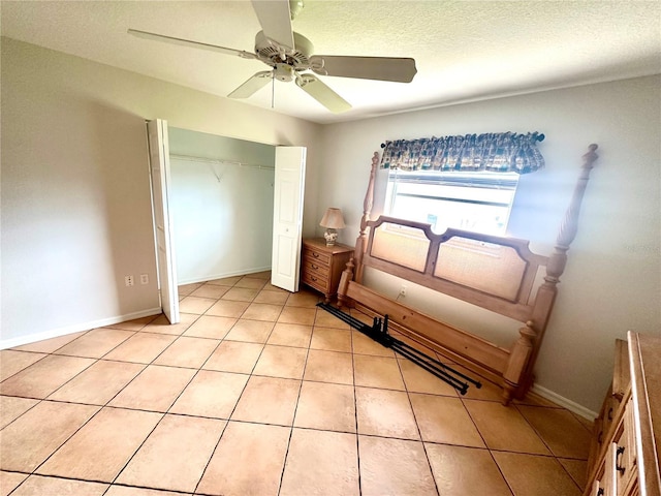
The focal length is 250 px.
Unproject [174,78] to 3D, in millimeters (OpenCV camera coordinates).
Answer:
(-1450, -1574, 2336)

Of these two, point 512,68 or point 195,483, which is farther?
point 512,68

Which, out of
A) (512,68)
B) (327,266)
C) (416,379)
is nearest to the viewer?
(512,68)

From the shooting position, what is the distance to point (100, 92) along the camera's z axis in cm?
214

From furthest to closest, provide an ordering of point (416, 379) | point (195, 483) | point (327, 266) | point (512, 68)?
point (327, 266) → point (416, 379) → point (512, 68) → point (195, 483)

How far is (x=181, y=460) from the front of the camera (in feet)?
4.46

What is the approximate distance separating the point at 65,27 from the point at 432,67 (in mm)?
2379

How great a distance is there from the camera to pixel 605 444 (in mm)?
1099

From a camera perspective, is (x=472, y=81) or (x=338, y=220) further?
(x=338, y=220)

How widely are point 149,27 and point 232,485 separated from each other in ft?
8.51

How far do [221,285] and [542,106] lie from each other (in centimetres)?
400

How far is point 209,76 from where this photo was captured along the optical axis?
2.22 metres

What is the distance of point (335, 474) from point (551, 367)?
184cm

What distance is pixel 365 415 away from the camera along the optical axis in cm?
173

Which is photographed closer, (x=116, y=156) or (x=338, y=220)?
(x=116, y=156)

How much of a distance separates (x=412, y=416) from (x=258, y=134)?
3.27 m

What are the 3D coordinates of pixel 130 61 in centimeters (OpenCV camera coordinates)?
(-162, -151, 204)

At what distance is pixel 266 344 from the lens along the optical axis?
7.88 ft

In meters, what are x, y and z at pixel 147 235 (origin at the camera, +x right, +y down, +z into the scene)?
(-1.90, -0.13, 2.61)

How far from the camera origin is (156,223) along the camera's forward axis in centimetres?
259

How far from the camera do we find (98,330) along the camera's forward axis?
2428 millimetres

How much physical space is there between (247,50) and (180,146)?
6.84 feet

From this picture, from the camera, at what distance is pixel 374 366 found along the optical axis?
2.23 m
